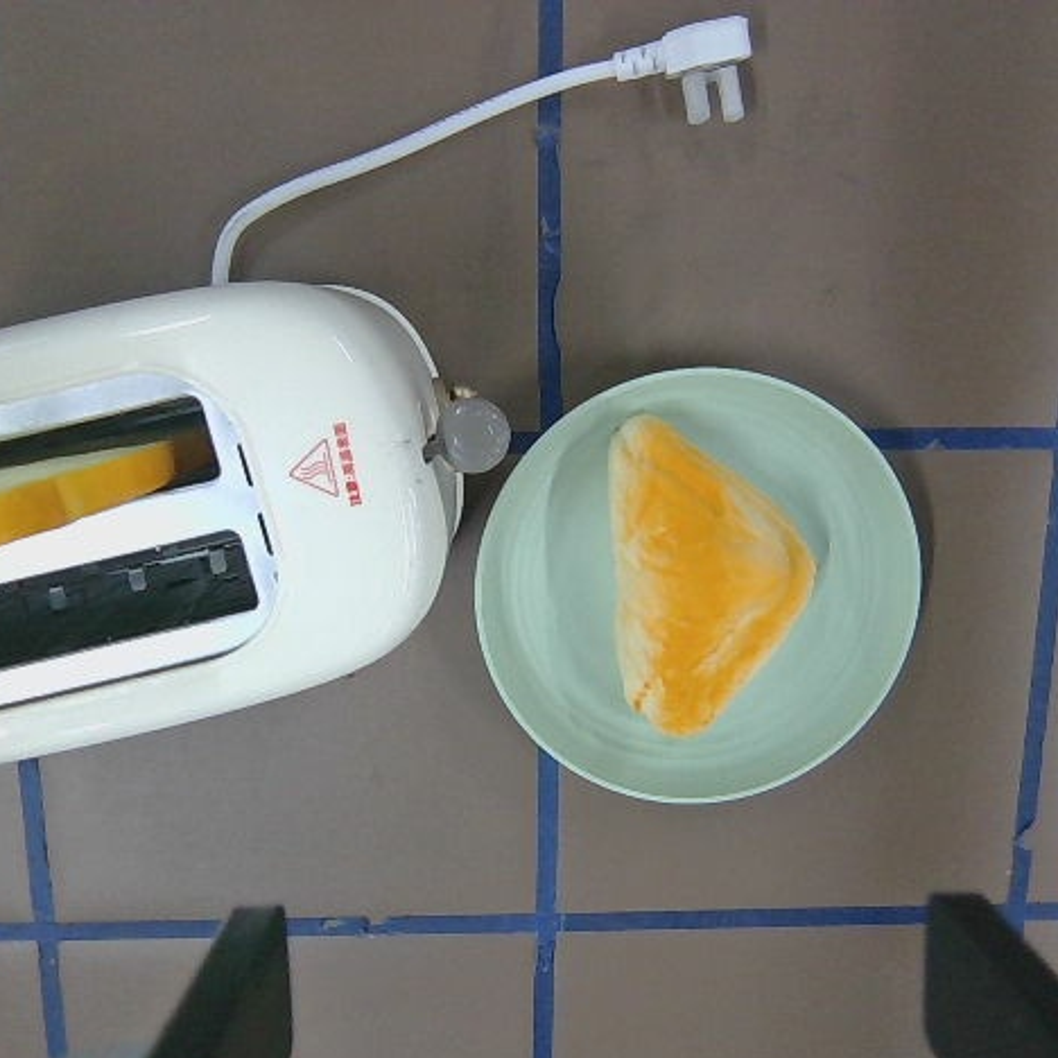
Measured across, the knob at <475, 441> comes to 2.4 centimetres.
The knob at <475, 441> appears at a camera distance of 33.5 centimetres.
